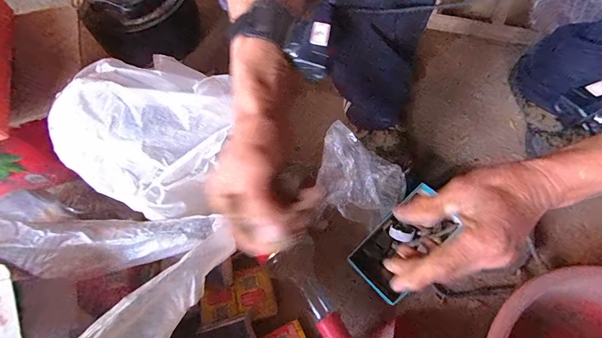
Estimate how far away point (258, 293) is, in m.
0.481
